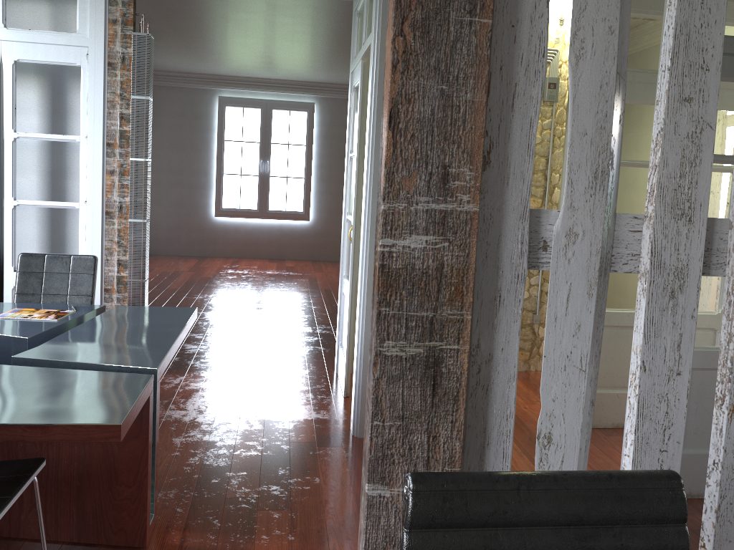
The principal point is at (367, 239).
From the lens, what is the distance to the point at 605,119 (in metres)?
1.21

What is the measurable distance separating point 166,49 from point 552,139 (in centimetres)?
567

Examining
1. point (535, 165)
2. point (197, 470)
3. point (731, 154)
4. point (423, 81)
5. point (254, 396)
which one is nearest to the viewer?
point (423, 81)

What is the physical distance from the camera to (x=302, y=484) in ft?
9.74

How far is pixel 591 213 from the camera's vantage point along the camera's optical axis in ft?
4.01

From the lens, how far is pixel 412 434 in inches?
46.3

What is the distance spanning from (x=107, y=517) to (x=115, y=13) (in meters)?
3.04

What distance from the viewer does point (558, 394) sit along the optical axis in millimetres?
1252

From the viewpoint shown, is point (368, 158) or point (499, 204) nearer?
point (499, 204)

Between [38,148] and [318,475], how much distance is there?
3.01m

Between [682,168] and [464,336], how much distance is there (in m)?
0.55

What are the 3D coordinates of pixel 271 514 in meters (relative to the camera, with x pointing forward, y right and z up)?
(2.69, -0.41, -1.17)

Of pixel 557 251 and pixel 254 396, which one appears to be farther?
pixel 254 396

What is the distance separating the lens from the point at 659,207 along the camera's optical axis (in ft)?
4.07

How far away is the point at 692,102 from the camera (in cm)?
123

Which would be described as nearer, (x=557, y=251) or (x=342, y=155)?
(x=557, y=251)

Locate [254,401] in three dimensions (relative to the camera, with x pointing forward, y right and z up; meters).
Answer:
(4.02, -0.71, -1.03)

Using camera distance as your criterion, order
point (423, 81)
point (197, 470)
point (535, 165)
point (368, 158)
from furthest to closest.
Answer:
point (535, 165), point (368, 158), point (197, 470), point (423, 81)

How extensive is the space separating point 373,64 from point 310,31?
12.5 ft

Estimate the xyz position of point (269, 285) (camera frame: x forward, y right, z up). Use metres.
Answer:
(8.26, -1.26, -0.60)

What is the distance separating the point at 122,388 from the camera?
2.23 meters

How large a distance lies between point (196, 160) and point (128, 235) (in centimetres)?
665

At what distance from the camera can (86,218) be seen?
163 inches
